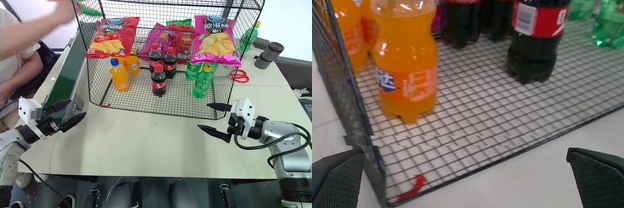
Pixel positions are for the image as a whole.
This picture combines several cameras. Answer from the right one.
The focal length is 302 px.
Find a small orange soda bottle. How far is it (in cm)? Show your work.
Position in the image: (405, 35)
Edge pixels: (377, 37), (432, 35)
Span in pixels = sqrt((432 - 377)^2 + (37 - 35)^2) = 55 px
Real span ≈ 5.1 cm
Depth = focal length * real span / span in pixels = 302 * 5.1 / 55 = 28.0 cm
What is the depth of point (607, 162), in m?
0.083
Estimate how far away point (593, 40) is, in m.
0.454
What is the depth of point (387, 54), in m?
0.276
